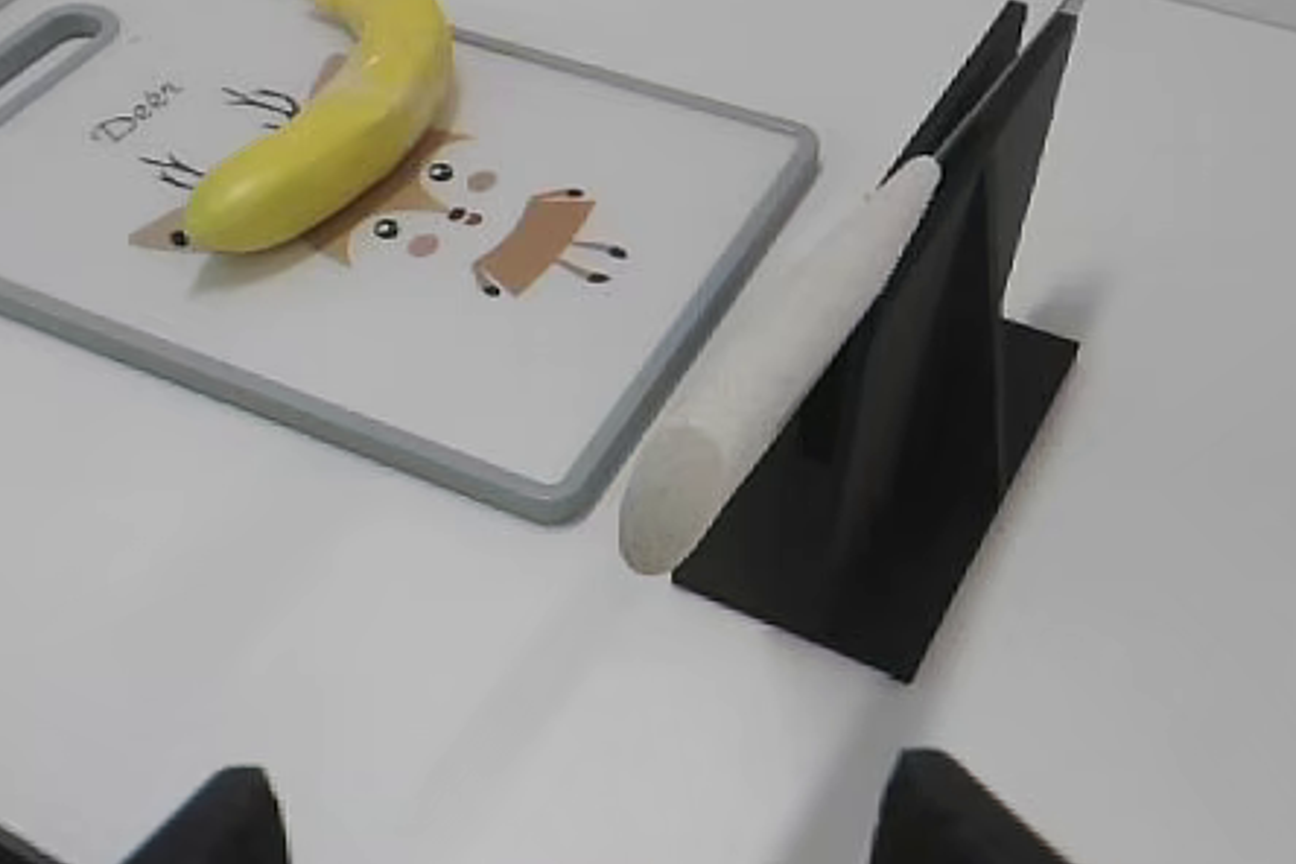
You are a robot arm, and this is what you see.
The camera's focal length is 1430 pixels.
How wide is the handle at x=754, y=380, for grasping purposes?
19 mm
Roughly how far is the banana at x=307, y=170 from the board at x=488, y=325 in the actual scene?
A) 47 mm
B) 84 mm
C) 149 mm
B
